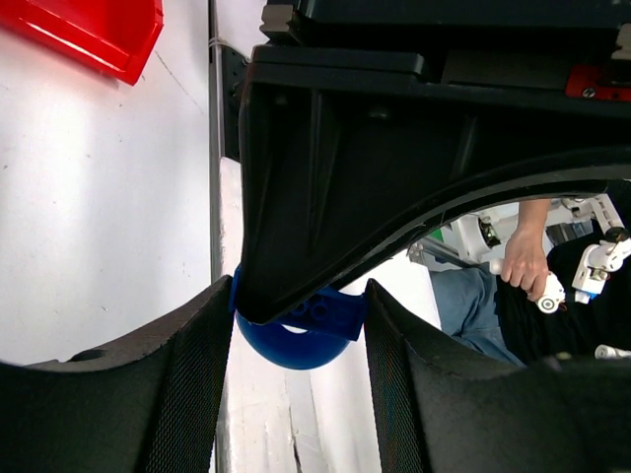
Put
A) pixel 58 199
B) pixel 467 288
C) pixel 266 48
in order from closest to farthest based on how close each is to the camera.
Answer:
pixel 266 48, pixel 58 199, pixel 467 288

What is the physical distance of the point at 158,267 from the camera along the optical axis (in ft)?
1.23

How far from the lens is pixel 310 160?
0.10 metres

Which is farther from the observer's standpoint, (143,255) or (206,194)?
(206,194)

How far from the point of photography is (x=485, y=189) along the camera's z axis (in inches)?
3.46

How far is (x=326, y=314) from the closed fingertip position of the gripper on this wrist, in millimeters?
21

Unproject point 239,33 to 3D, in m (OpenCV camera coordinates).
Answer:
(-0.116, -0.320, 0.594)

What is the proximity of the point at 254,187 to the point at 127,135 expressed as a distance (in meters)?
0.34

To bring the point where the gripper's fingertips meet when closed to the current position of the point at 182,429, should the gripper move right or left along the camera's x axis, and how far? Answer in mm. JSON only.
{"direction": "left", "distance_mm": 25}

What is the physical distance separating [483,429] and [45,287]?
336 mm

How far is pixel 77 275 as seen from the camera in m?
0.32

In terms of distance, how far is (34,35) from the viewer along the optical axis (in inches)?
13.36

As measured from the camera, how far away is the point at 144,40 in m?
0.38

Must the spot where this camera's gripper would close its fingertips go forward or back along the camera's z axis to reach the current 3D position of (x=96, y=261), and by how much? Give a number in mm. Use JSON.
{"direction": "forward", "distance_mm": 181}

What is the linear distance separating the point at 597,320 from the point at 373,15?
1.11 metres

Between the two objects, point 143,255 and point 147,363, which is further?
point 143,255

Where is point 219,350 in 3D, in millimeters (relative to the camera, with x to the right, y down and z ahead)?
(-30, 35, 121)

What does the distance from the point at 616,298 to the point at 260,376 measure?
3.024 ft

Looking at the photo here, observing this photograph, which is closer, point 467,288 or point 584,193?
point 584,193

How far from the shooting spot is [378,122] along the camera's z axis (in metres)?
0.10

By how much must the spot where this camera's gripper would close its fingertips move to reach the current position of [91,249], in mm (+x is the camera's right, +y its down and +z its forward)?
(-187, -8, 181)

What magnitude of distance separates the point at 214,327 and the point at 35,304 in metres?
0.25

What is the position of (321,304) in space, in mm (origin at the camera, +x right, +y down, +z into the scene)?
(3, 22, 131)

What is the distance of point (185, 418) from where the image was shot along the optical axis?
0.09m

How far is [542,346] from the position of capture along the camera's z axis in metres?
1.00

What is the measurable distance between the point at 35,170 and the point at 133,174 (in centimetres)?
8.6

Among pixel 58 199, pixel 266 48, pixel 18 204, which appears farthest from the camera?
pixel 58 199
